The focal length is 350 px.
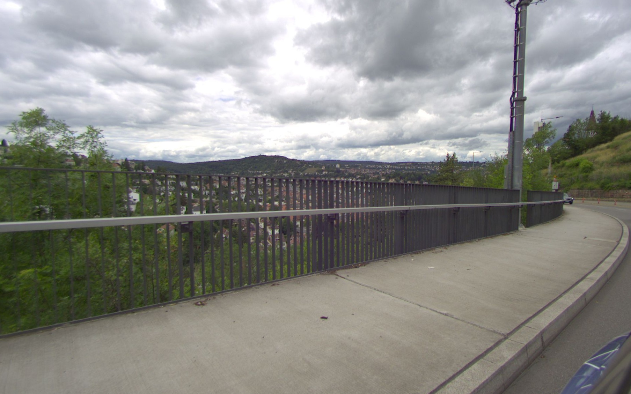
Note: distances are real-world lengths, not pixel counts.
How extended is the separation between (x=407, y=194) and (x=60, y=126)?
6296 millimetres

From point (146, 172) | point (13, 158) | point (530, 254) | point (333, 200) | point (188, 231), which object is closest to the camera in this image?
point (146, 172)

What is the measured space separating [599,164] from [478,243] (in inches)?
3186

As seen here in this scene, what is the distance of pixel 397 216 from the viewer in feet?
20.8

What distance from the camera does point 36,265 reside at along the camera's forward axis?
20.2ft

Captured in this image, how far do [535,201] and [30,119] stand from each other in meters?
14.0

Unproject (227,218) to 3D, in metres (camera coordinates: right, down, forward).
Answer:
(-0.97, 0.23, 3.84)

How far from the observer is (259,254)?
123 ft

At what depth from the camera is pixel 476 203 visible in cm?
812

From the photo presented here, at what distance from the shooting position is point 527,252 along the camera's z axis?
23.5 feet

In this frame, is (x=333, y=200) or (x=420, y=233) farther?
(x=420, y=233)

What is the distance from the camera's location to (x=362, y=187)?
18.1 ft

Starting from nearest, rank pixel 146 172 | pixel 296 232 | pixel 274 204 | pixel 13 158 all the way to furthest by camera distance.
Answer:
pixel 146 172, pixel 274 204, pixel 296 232, pixel 13 158

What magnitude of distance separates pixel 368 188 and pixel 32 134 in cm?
597

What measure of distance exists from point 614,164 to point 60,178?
84.0m

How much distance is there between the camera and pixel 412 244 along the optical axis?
257 inches

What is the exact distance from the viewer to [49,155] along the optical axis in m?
6.36

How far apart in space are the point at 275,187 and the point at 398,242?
292 cm

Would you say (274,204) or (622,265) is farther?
(622,265)

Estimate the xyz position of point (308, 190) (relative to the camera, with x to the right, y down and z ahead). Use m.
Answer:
(-0.10, -0.09, 4.76)

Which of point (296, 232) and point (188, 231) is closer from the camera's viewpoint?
point (188, 231)

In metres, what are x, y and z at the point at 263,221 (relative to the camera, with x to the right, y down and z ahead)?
(-0.62, 0.28, 4.17)

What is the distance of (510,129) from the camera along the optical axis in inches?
454
